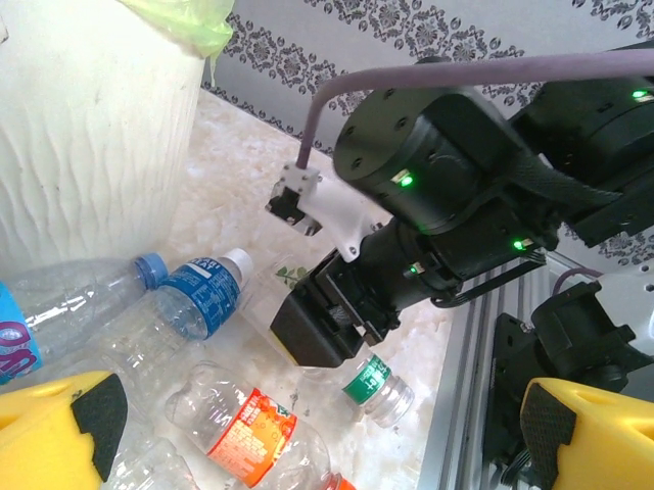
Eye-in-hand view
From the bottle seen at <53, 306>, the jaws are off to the right as seen in the photo.
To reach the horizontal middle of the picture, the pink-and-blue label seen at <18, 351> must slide right.
